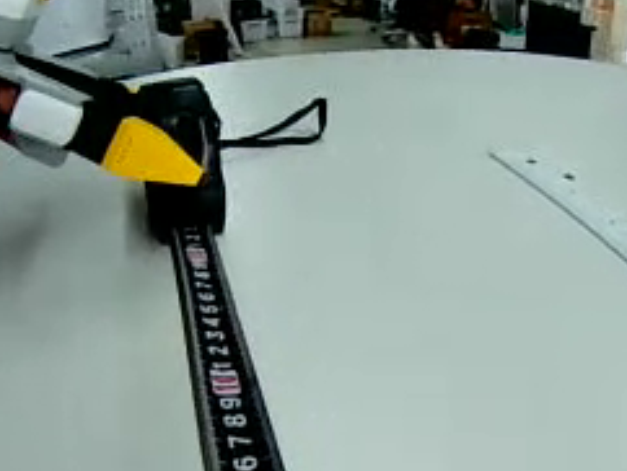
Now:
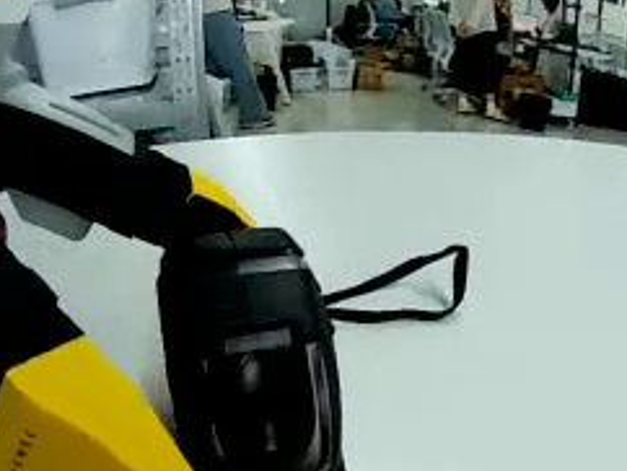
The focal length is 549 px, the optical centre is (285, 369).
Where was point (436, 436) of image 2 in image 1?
[294, 188]
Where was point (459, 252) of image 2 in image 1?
[320, 104]
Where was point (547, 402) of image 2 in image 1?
[371, 173]
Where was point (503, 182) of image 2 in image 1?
[385, 77]
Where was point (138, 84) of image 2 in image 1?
[96, 43]
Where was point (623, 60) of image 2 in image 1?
out of view
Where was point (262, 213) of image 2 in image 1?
hidden
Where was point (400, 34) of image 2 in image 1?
out of view
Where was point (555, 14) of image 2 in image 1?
out of view
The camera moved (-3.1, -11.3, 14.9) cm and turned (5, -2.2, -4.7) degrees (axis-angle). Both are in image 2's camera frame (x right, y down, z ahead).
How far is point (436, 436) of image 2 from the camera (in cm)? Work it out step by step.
In image 1: (294, 188)
Lens distortion: too large to triangulate
Estimated depth ≈ 20.7 cm
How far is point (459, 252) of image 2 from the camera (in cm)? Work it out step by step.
In image 1: (320, 104)
Lens distortion: too large to triangulate
Estimated depth ≈ 27.2 cm
